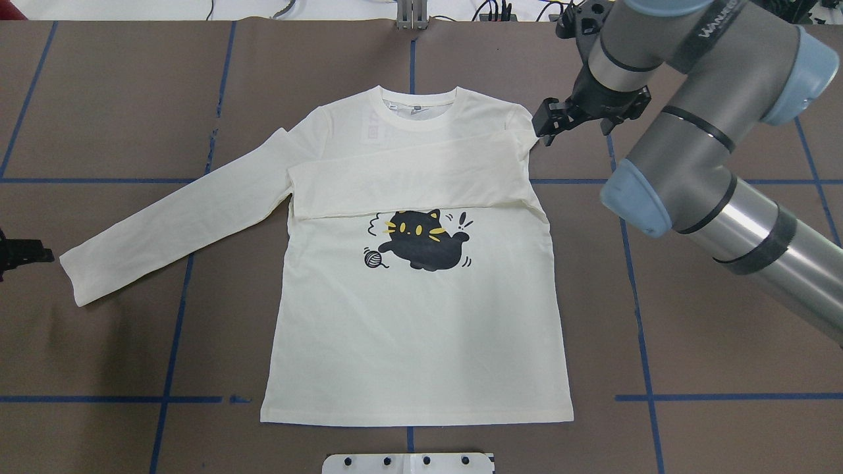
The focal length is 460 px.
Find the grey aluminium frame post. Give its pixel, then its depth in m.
(412, 15), 0.989 m
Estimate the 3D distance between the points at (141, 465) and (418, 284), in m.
0.518
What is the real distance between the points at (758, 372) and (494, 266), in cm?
47.6
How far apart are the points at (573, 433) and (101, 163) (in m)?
1.001
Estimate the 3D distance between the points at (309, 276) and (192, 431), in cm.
30.5
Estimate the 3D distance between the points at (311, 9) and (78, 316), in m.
0.887
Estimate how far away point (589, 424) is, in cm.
74.5
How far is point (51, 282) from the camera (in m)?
0.821
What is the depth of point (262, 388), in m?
0.760
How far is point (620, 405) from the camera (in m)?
0.758
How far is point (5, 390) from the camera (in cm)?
75.2
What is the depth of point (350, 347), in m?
0.785
